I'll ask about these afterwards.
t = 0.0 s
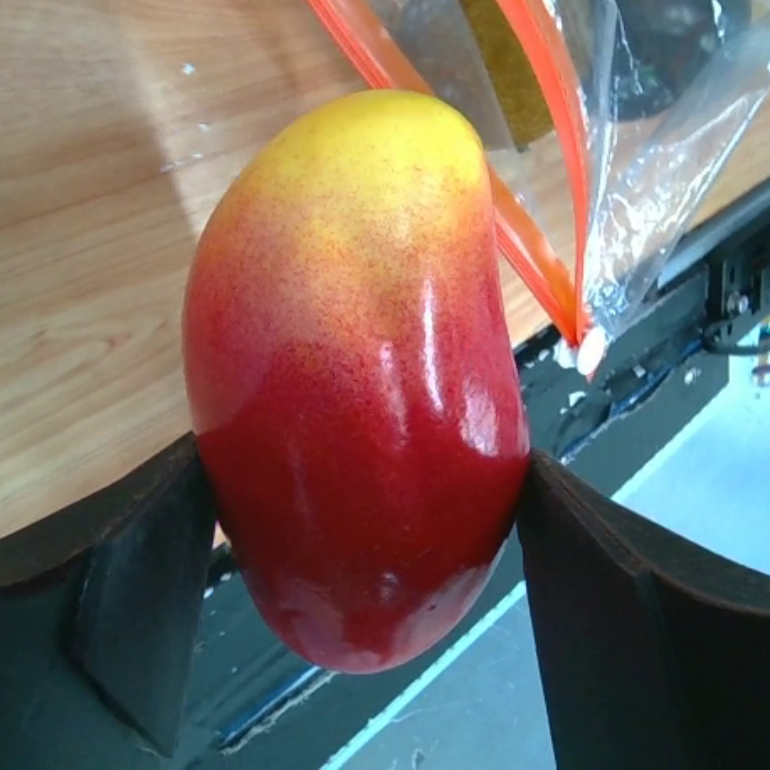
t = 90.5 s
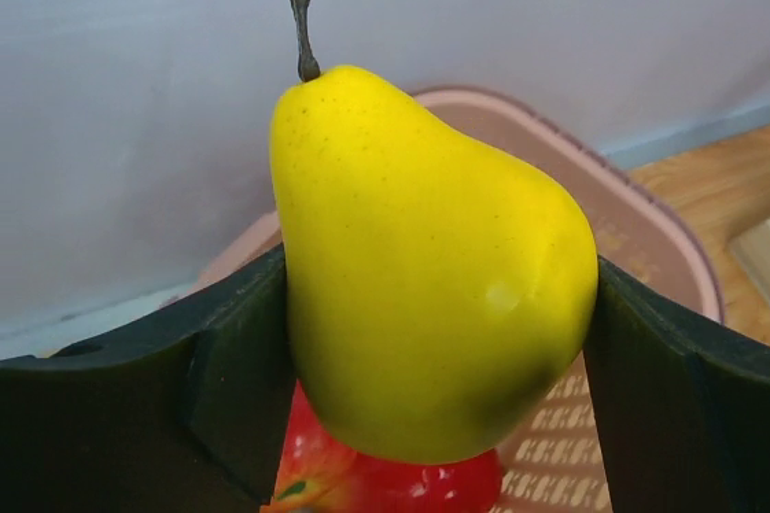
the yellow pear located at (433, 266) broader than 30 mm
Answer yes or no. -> yes
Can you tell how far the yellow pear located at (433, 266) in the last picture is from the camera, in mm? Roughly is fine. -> 100 mm
